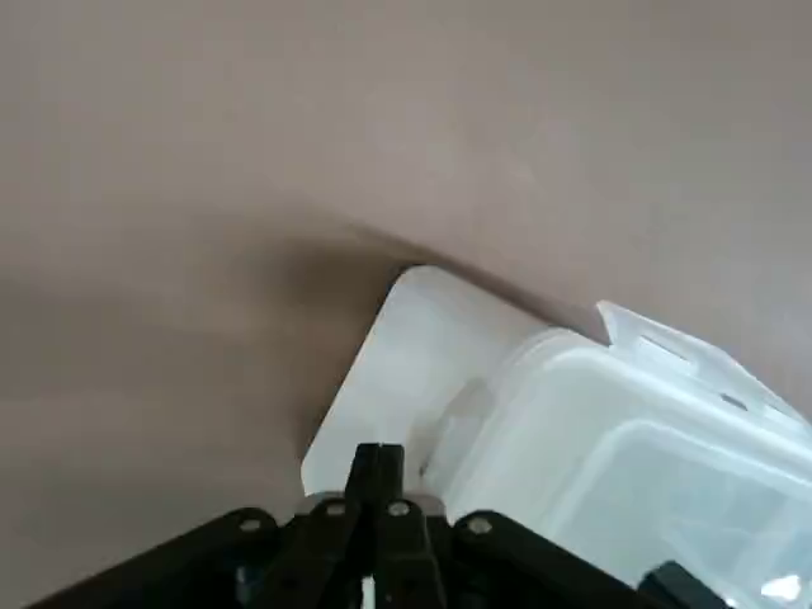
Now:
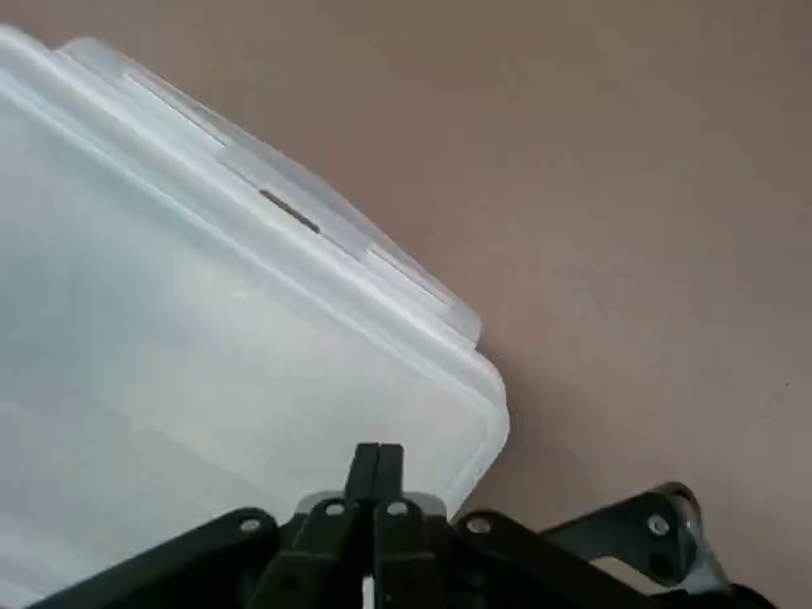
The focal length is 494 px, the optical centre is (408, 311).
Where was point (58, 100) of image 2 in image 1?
[650, 409]
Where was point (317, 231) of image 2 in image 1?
[746, 409]
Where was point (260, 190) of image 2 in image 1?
[721, 395]
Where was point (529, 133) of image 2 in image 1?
[734, 178]
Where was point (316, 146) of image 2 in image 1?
[572, 234]
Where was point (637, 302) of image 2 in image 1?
[783, 298]
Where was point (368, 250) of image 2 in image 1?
[763, 404]
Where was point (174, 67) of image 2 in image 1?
[453, 187]
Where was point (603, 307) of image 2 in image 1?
[760, 309]
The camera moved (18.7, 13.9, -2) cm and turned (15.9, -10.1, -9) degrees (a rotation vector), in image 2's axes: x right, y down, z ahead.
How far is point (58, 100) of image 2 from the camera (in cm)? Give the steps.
In image 1: (650, 409)
Lens distortion: small
Corrected for the turn = (650, 409) rotated by (-15.9, 10.1, 9) degrees = (773, 642)
Disparity in x = 773 - 58 = 715 px
Pixels from centre = 773 - 408 = 365 px
Depth = (focal length * move right - pixels from centre * move ahead) / disparity = (494 * 18.7 - 365 * (-2)) / 715 = (9237.8 - (-730)) / 715 = 9967.8 / 715 = 13.9 cm
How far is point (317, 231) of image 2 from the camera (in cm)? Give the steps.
In image 1: (746, 409)
Lens distortion: small
Corrected for the turn = (746, 409) rotated by (-15.9, 10.1, 9) degrees = (914, 675)
Disparity in x = 914 - 317 = 597 px
Pixels from centre = 914 - 408 = 506 px
Depth = (focal length * move right - pixels from centre * move ahead) / disparity = (494 * 18.7 - 506 * (-2)) / 597 = (9237.8 - (-1012)) / 597 = 10249.8 / 597 = 17.2 cm
